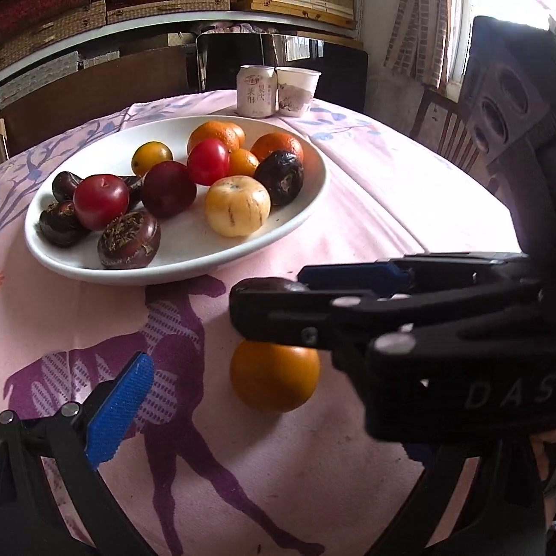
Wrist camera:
**Question:** How far would I have to move to get from the paper cup @ <297, 90> to the yellow striped melon @ <236, 206> in a straight line? Reply in plain English.
**Answer:** The Euclidean distance from the paper cup @ <297, 90> to the yellow striped melon @ <236, 206> measures 32.9 cm.

**Question:** Work out how far the drink can @ <257, 92> is from the camera's viewpoint. Reply in plain English.
**Answer:** The picture puts the drink can @ <257, 92> at a depth of 33.1 cm.

**Question:** Could you estimate how far the paper cup @ <297, 90> is from the camera? Reply in plain English.
**Answer:** From the viewpoint of this photo, the paper cup @ <297, 90> is 33.4 cm away.

**Question:** Grasp planning: width of the yellow striped melon @ <236, 206>? Reply in plain English.
**Answer:** Measured across, the yellow striped melon @ <236, 206> comes to 4.0 cm.

